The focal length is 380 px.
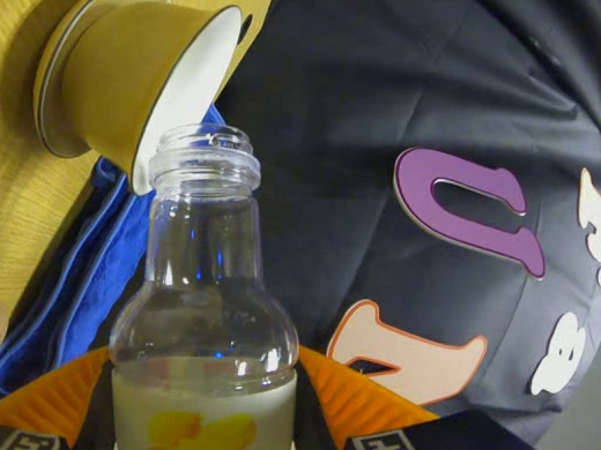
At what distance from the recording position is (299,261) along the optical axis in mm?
564

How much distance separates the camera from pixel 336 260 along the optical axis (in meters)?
0.577

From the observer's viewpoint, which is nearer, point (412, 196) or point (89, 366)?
point (89, 366)

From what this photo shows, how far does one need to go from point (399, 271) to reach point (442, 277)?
87mm

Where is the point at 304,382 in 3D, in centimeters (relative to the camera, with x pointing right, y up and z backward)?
(0.4, -5.9, -11.2)

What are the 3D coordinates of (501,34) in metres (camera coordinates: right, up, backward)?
(0.424, 0.388, -0.548)

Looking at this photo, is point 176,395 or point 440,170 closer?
point 176,395

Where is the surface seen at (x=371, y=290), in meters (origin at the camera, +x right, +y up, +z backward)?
(0.116, -0.118, -0.573)

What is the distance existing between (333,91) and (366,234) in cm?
26.8

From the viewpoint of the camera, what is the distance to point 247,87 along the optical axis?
570 millimetres

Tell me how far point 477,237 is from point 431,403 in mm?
336

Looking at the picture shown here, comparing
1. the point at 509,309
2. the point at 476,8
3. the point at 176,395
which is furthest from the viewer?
the point at 509,309

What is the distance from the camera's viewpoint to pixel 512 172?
684 mm

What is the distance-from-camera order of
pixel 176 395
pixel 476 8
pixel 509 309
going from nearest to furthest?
pixel 176 395 < pixel 476 8 < pixel 509 309

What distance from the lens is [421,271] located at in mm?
594

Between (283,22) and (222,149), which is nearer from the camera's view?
(222,149)

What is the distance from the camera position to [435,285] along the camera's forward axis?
0.596 meters

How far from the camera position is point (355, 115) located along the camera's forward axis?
573 mm

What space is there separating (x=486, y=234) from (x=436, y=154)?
0.182 meters

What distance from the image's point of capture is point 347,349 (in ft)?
1.775

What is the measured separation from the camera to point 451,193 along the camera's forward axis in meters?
0.601

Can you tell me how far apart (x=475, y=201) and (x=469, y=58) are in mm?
313

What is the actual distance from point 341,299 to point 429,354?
203mm
